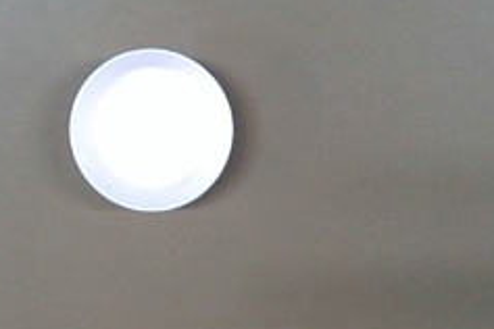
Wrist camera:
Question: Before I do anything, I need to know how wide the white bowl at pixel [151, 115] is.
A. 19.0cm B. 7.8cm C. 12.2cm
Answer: C. 12.2cm

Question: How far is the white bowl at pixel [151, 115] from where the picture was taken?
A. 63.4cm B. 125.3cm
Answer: A. 63.4cm

